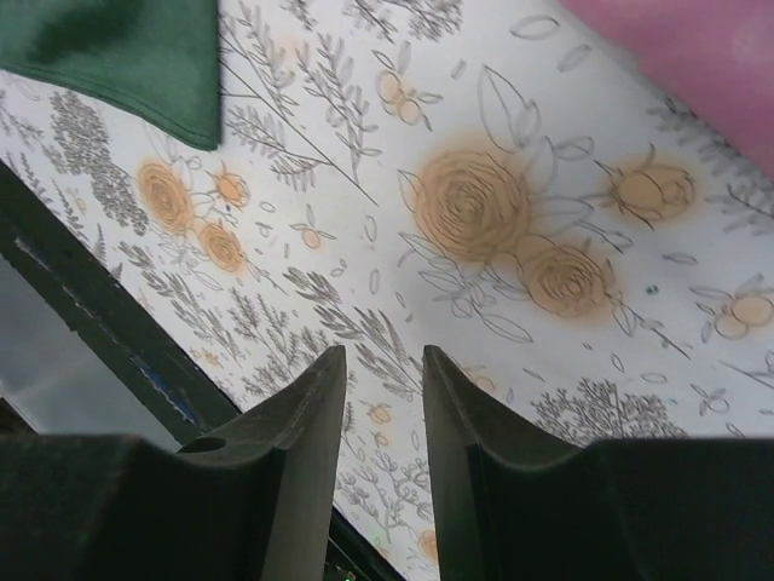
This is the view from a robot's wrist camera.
Should you shift left or right to be lined up with the cloth at (140, 55)? Reply in plain English.
Left for the cloth at (140, 55).

How far should I advance the hand so its fingertips are level with the cloth at (140, 55)? (in mm) Reply in plain English.
Close to 130 mm.

